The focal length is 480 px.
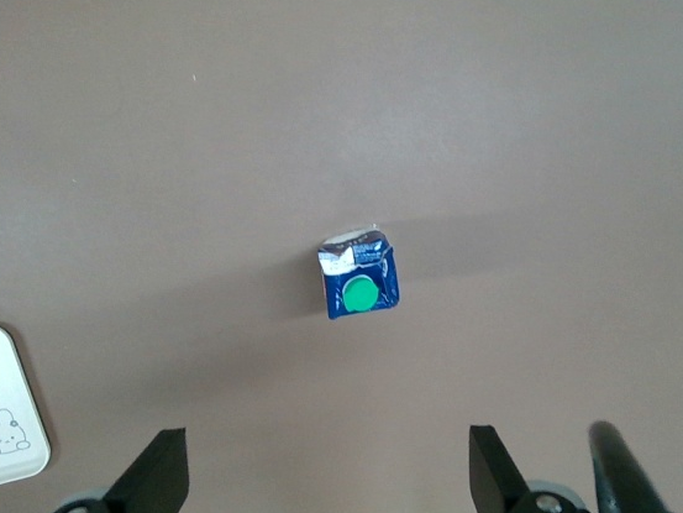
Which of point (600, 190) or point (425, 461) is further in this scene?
point (425, 461)

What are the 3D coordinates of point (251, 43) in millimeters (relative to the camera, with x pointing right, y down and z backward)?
(-113, -267, -604)

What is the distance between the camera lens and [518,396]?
0.665 metres

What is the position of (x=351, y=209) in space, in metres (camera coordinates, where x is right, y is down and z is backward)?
(0.014, -0.062, -0.631)

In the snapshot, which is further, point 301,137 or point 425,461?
point 425,461

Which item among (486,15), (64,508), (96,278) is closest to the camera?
(64,508)

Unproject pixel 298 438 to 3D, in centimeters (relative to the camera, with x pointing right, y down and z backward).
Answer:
(-6.0, 25.6, -67.2)

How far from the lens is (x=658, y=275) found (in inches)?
25.32

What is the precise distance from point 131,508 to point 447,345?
57.7cm

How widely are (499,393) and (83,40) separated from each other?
2.352 ft

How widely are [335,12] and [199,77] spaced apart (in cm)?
18.9

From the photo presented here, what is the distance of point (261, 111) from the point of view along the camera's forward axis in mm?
615

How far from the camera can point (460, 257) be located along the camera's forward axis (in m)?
0.640

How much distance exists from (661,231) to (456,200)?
0.951 feet

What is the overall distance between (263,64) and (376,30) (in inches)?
5.85

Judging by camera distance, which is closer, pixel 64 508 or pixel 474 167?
pixel 64 508

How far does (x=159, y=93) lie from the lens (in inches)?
24.09

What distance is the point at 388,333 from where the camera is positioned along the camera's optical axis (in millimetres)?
653

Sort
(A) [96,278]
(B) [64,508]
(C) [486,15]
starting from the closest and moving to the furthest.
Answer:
(B) [64,508] < (C) [486,15] < (A) [96,278]

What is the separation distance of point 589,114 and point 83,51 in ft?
2.140

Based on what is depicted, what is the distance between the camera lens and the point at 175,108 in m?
0.614

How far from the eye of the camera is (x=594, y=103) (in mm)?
613

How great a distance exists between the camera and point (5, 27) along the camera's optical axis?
1.974ft
